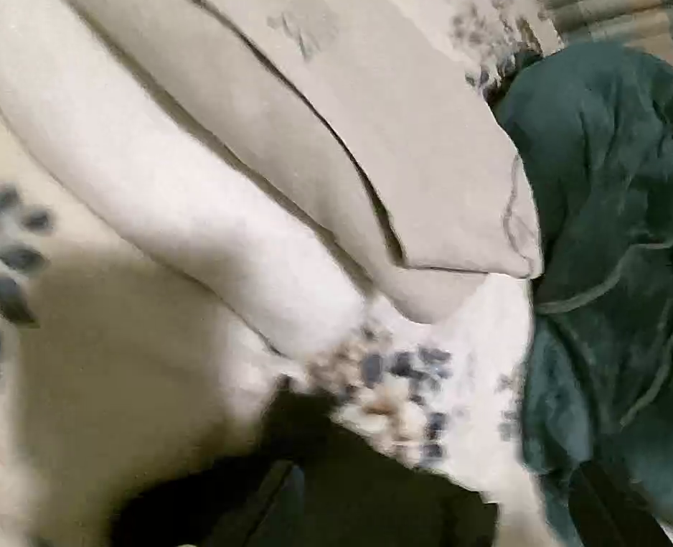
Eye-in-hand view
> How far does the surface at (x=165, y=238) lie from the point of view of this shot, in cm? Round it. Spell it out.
twenty-two centimetres
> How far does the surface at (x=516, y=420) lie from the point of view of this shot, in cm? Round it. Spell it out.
forty-six centimetres
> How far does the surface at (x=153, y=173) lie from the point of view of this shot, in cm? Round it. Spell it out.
twenty centimetres
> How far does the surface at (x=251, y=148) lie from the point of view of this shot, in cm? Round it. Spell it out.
twenty centimetres
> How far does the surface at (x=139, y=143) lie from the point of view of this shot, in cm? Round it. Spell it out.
nineteen centimetres
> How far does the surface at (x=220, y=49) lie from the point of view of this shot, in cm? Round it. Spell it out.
eighteen centimetres
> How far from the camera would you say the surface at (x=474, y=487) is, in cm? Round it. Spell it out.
forty centimetres
